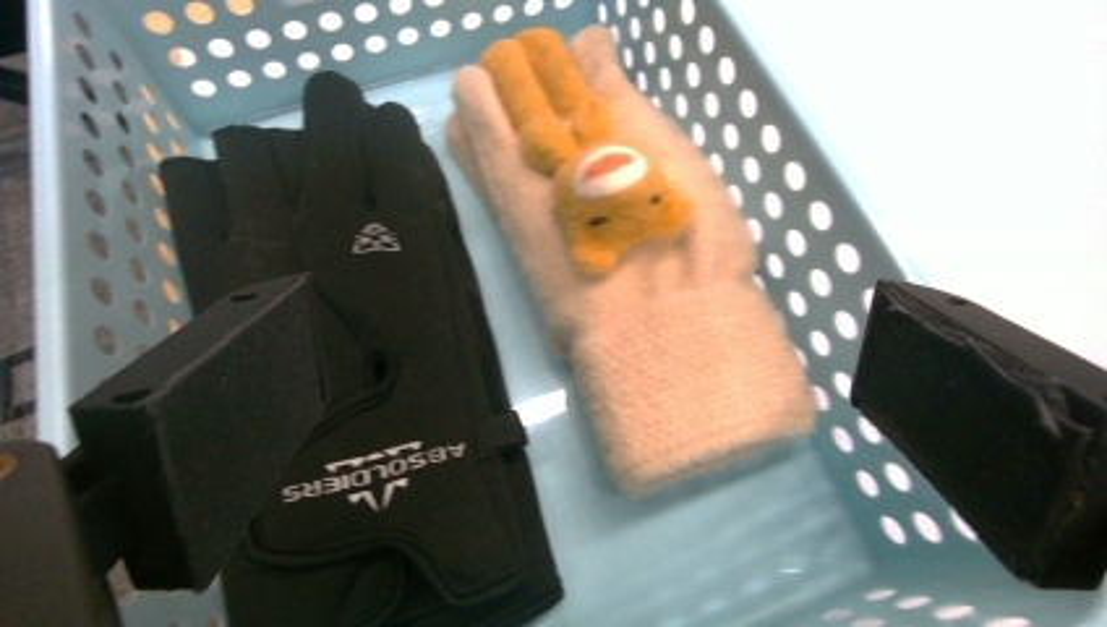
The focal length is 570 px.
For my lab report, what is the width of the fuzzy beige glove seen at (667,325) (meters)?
0.074m
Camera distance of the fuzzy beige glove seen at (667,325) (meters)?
0.178m
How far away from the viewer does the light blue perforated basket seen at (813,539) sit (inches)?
7.6in
